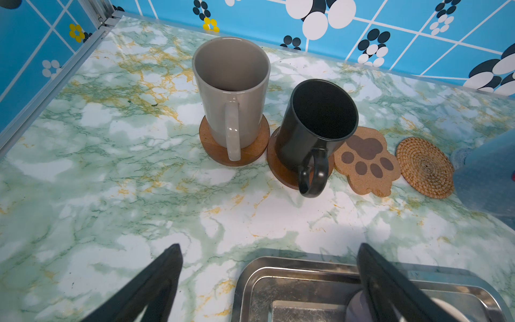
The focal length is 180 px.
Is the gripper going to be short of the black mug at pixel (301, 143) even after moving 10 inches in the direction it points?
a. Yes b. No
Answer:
b. No
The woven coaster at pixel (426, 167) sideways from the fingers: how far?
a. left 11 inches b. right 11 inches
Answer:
b. right 11 inches
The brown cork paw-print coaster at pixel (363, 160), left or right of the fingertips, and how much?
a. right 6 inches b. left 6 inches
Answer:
a. right 6 inches
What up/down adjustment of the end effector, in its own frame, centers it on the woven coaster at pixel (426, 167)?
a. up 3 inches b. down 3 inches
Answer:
b. down 3 inches
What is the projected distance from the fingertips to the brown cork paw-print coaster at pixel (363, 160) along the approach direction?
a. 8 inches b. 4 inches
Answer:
a. 8 inches
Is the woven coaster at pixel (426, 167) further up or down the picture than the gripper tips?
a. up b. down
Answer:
a. up
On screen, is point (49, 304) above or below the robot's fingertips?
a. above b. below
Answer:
b. below
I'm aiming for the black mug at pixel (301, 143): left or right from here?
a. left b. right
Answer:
b. right
